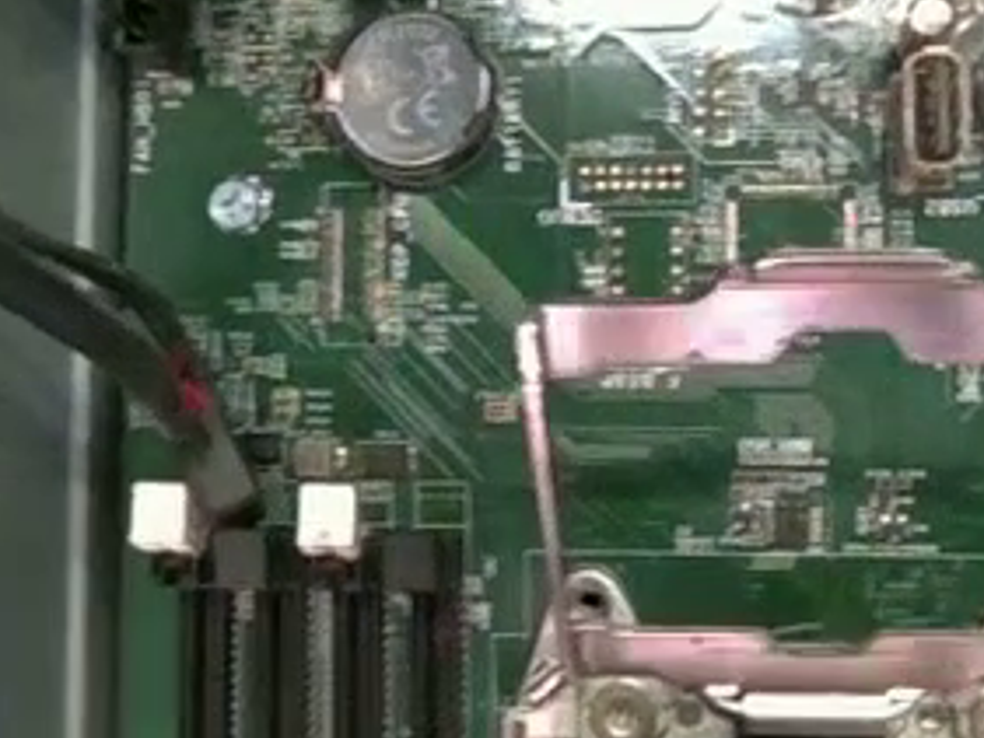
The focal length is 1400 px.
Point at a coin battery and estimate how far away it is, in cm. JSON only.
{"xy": [411, 92], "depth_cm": 17.8}
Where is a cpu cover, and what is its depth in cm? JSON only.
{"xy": [856, 302], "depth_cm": 12.8}
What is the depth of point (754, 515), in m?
0.177
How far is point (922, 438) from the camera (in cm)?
17.5
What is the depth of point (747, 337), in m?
0.131
